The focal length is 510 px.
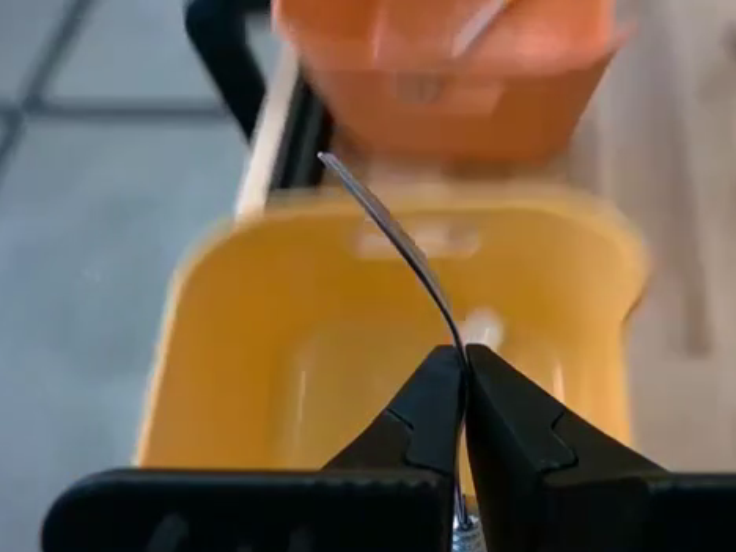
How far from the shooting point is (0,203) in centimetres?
144.1

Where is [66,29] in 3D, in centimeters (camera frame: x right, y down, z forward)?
(-94.1, -77.7, 170.0)

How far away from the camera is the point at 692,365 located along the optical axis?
18.8 cm

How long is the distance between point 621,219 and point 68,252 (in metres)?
1.395

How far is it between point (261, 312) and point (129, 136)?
1455 mm

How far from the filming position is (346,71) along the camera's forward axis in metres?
0.209

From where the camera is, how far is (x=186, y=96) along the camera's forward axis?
146.7cm

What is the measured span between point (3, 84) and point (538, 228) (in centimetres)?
196.8

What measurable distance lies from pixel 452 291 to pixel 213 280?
0.278 ft

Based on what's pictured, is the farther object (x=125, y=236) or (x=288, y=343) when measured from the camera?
(x=125, y=236)

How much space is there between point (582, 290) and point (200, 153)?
52.90 inches

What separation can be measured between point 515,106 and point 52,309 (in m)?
1.331

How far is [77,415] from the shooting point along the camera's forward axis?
44.68 inches

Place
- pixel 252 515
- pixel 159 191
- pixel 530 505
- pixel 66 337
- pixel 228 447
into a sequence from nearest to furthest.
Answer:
pixel 252 515 → pixel 530 505 → pixel 228 447 → pixel 66 337 → pixel 159 191

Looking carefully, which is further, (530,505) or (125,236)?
(125,236)

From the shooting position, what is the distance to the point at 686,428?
180 mm

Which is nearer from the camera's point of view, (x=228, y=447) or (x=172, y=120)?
(x=228, y=447)

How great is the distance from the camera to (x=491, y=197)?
0.149 m

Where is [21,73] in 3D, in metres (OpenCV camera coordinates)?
(-1.047, -0.616, 1.654)

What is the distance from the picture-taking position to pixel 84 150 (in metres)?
1.462

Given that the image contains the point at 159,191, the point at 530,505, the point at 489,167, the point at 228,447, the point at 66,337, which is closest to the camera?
the point at 530,505

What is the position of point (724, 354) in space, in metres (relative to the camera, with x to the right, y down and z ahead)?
(0.141, 0.031, 0.187)

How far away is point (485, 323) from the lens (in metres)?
0.201
